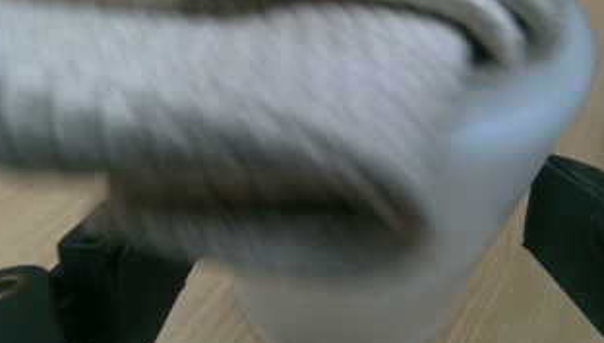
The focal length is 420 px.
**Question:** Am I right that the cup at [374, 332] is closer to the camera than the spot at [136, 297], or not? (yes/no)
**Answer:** no

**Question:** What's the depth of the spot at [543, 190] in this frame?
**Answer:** 8.5cm

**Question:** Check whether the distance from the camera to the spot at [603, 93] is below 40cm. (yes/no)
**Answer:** yes

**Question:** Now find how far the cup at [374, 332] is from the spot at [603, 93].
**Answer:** 22.1cm

